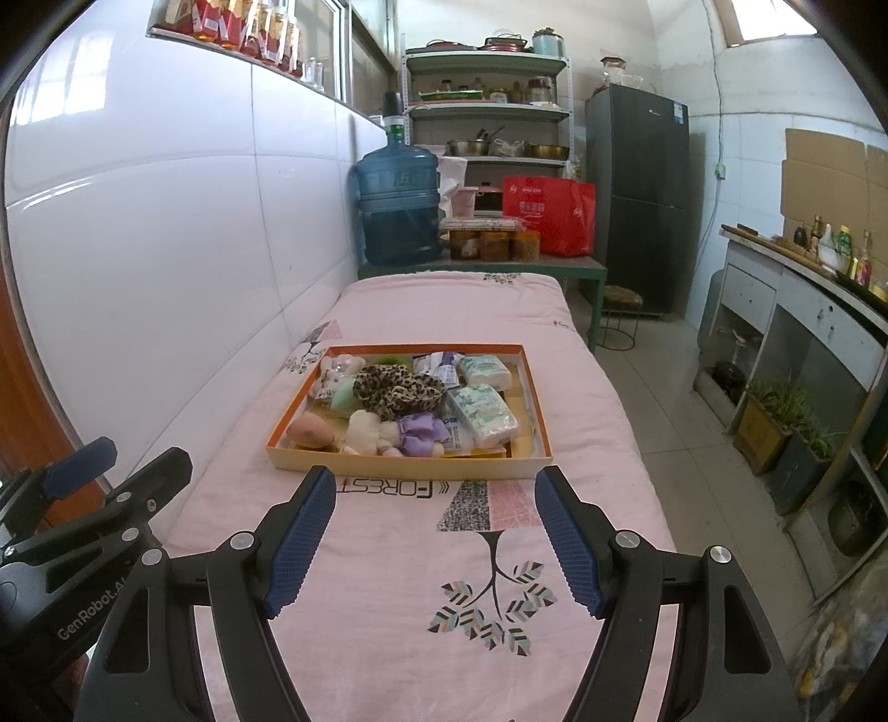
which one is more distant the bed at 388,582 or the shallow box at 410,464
The shallow box
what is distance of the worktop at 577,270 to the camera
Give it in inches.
38.8 in
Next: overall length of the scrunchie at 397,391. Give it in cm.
10.7 cm
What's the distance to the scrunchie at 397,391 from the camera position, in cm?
35.6 cm
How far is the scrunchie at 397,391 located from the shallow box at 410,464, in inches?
3.1 in
